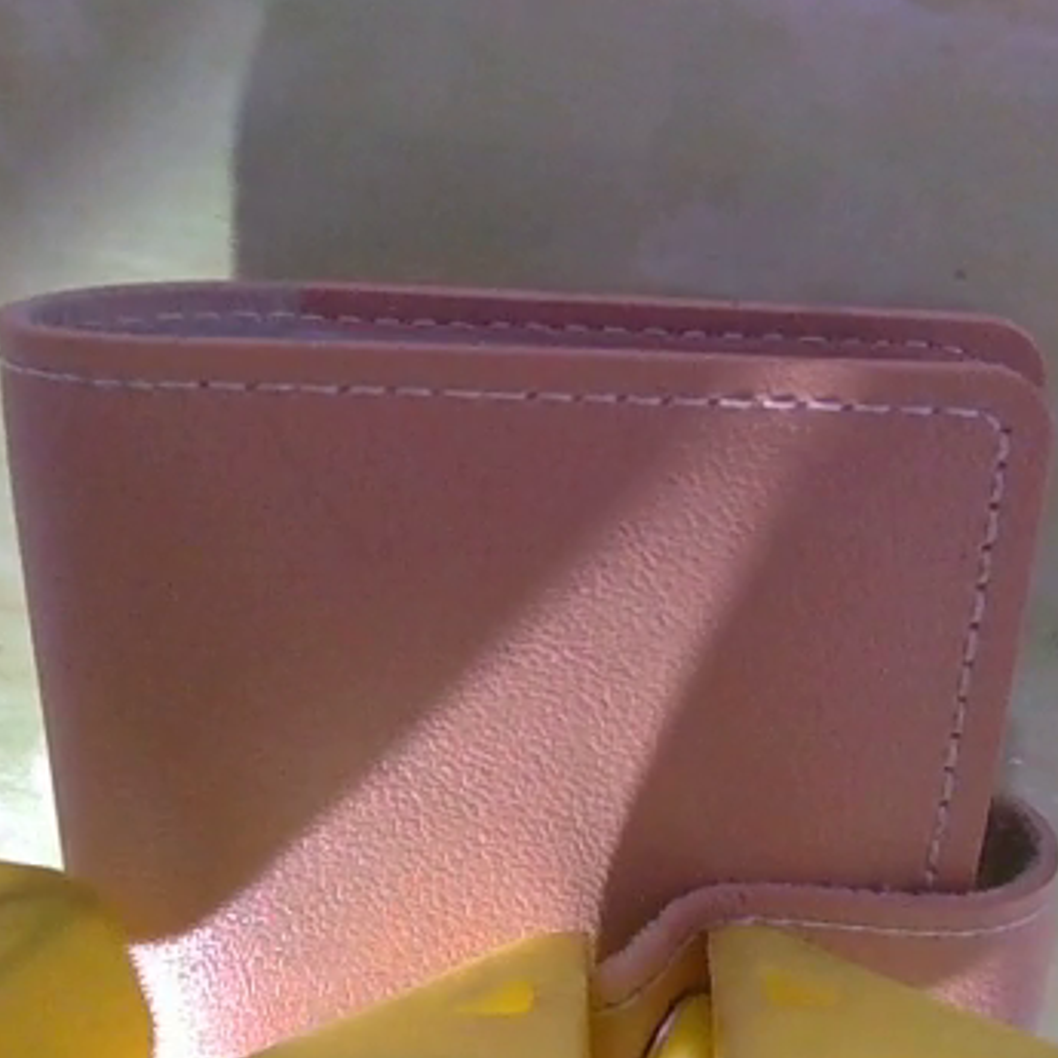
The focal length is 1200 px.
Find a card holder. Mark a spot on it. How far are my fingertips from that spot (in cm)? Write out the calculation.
Where the fingertips would meet: pixel (650, 990), depth ≈ 9.3 cm
Card holder: pixel (473, 621), depth ≈ 8.4 cm
Ahead = object depth - fingertip depth = 8.4 - 9.3 = -0.9 cm
Right of the fingertips ≈ -1.3 cm
Down from the fingertips ≈ -3.0 cm
Total distance = sqrt(ahead^2 + right^2 + down^2) = sqrt((-0.9)^2 + (-1.3)^2 + (-3.0)^2) = 3.4 cm
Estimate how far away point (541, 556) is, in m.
0.083
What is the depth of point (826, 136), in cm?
9.0
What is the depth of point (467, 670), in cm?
8.6
